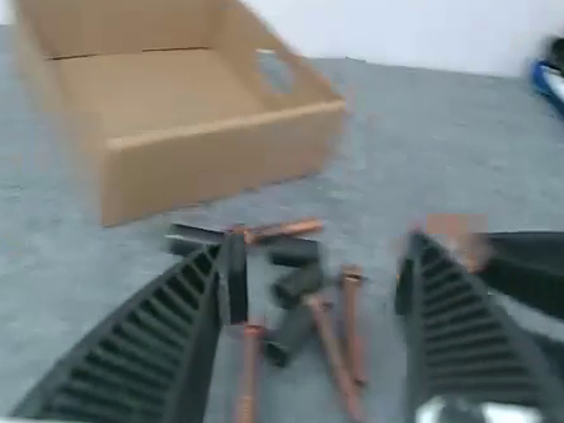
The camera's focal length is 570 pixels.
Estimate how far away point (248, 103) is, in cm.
50.2
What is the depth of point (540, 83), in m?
0.708
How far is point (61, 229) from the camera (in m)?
0.346
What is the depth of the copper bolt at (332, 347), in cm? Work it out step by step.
Physical span ≈ 7.3 cm
Edges: (312, 295), (361, 421)
Span in pixels = √((361 - 312)² + (421 - 295)²) = 135 px
Depth = focal length · physical span / span in pixels = 570 · 7.3 / 135 = 30.8 cm
